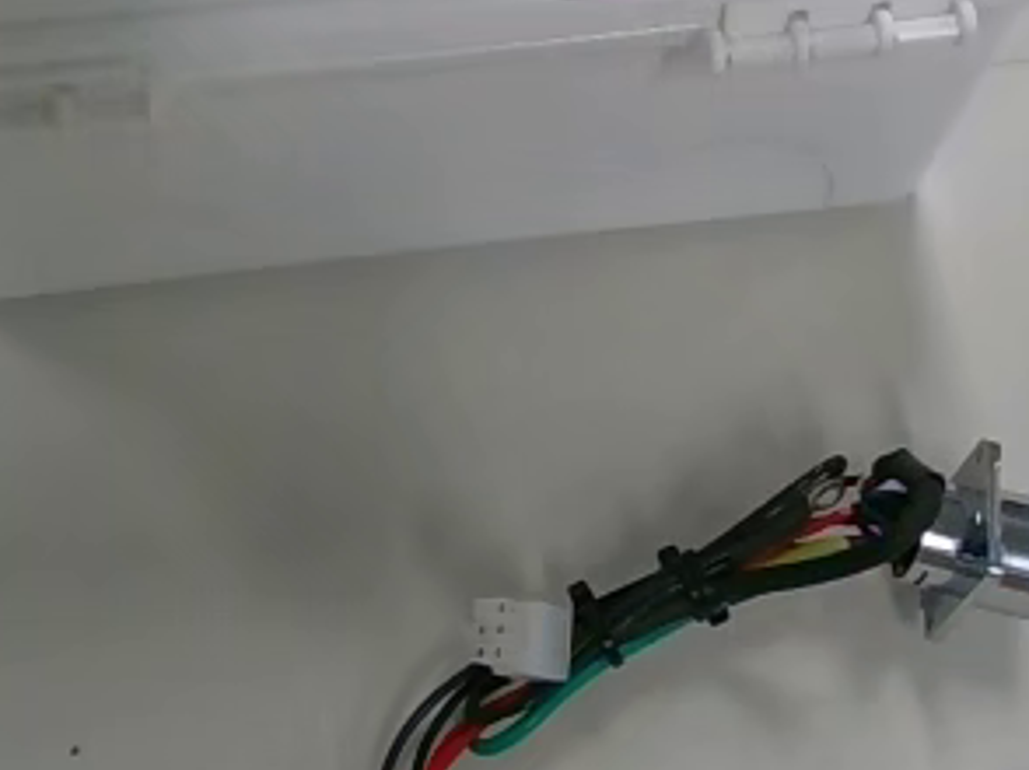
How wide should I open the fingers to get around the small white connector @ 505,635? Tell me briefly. The real width of the small white connector @ 505,635 is roughly 1.4cm.
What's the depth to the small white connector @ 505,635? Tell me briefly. The distance between the lens and the small white connector @ 505,635 is 26.4cm.
